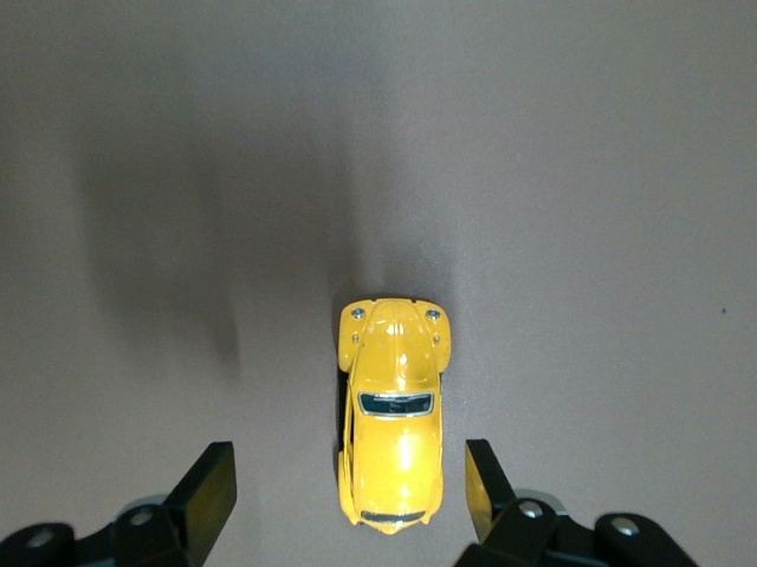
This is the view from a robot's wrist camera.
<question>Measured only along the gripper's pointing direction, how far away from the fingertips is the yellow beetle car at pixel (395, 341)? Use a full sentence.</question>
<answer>Moving straight along its axis, the tool tip reaches the level of the yellow beetle car at pixel (395, 341) after 18 millimeters.</answer>
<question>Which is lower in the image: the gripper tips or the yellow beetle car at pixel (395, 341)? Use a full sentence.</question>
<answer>In the image, the gripper tips appear lower than the yellow beetle car at pixel (395, 341).</answer>
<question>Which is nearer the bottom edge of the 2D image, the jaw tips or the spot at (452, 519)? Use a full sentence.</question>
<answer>The spot at (452, 519) is nearer the bottom of the 2D image than the jaw tips.</answer>
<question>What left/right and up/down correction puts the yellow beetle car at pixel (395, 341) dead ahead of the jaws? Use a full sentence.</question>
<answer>The lateral and vertical move bringing the gripper in line with the yellow beetle car at pixel (395, 341) is 17 millimeters to the right and 36 millimeters up.</answer>
